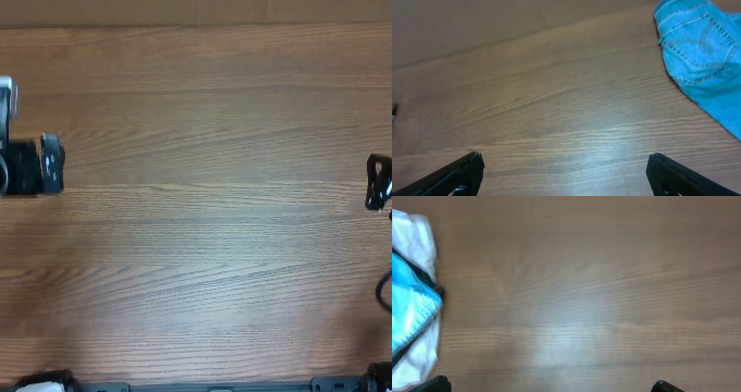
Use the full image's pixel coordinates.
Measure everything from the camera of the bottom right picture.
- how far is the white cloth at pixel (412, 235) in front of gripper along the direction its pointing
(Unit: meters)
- 0.291 m
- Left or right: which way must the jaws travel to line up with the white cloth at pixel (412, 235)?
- left
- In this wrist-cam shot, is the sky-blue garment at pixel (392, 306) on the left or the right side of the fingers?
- left
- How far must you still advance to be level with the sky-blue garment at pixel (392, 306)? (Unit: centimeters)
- 18.6 cm
